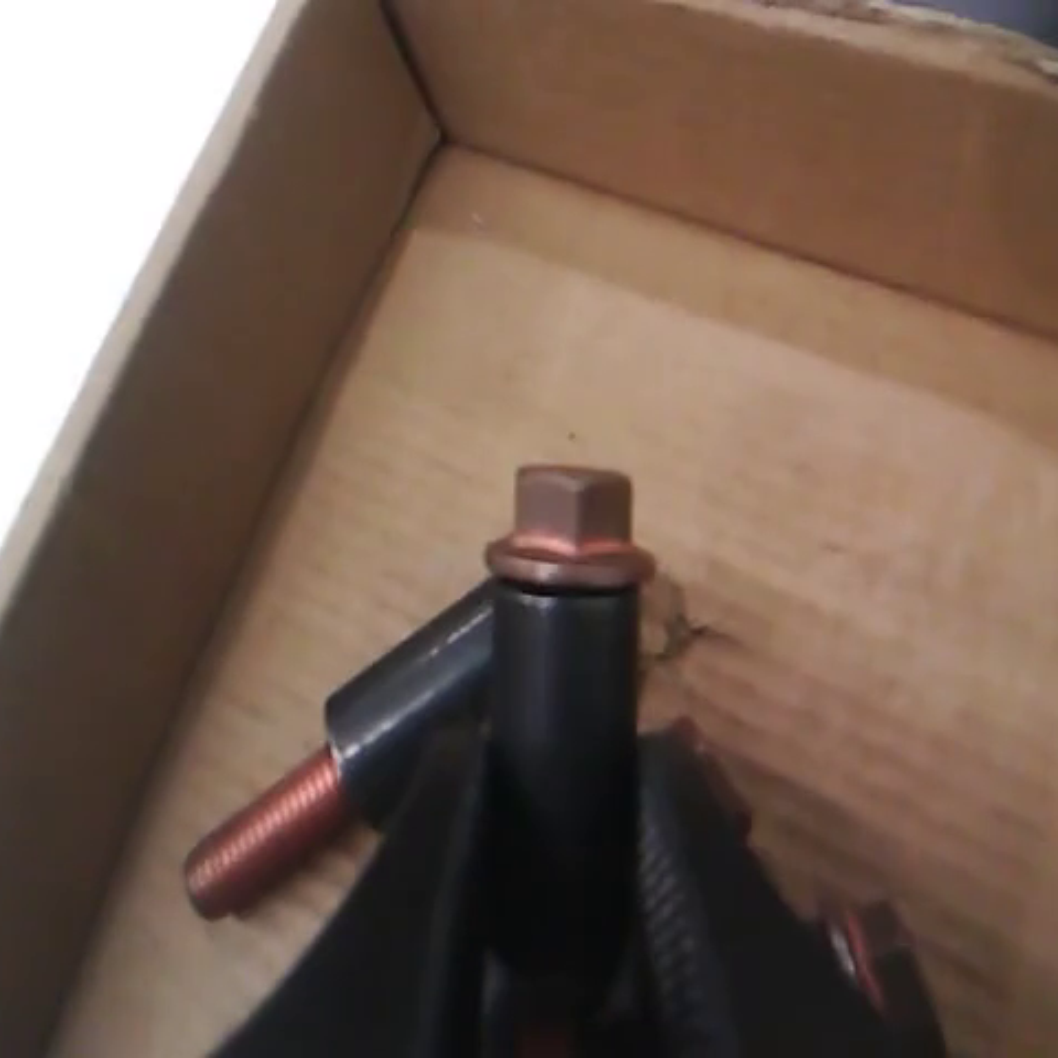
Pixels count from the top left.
For moving the cardboard box at <902, 292> to the copper bolt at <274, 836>, state the direction in the image: up or down.
down
The copper bolt is the target. Which way does the cardboard box at <902, 292> have to move in the image to reach it, right or left?
left
Is the copper bolt too big across to fit between gripper fingers set to 0.026m? Answer yes or no.
no
